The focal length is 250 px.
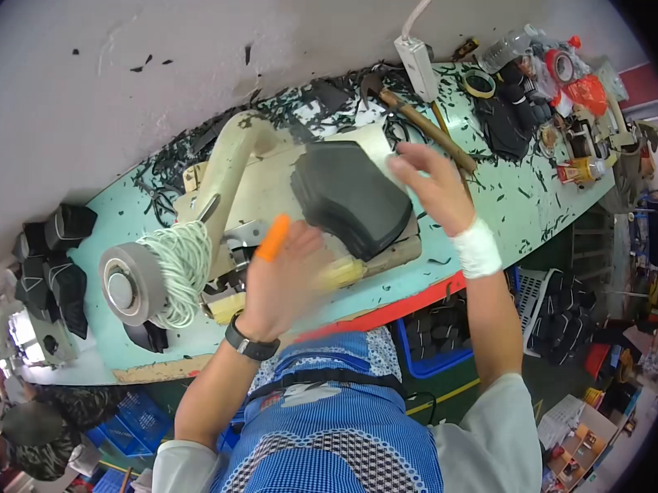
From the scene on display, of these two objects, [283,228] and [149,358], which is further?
[149,358]

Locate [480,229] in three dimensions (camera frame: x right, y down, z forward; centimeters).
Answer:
(16.5, -1.8, 23.8)

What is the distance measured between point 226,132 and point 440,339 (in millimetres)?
1202

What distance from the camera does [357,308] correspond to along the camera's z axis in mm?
509

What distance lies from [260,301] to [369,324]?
0.334 m

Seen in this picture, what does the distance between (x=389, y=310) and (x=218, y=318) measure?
34.3 cm

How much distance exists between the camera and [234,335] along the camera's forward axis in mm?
243

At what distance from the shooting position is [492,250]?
0.787 ft

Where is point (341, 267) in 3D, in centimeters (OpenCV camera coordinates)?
(1.8, 2.9, 35.6)

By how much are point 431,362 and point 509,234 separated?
0.799 m

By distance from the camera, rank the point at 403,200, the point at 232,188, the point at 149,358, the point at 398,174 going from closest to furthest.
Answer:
the point at 232,188 < the point at 398,174 < the point at 403,200 < the point at 149,358

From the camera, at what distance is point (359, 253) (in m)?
0.332

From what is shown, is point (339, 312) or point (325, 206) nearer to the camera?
point (325, 206)

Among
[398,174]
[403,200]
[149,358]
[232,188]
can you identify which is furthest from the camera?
[149,358]

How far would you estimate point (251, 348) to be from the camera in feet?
0.793

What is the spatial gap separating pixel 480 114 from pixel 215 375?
2.404 feet

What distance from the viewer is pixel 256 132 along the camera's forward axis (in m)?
0.256

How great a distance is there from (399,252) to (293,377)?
0.826 feet

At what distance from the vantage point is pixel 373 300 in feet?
1.680

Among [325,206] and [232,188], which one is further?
[325,206]

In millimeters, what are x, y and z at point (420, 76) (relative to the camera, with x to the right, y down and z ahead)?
(185, -327, 387)

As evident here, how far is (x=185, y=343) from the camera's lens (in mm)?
506

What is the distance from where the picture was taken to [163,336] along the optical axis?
0.475m
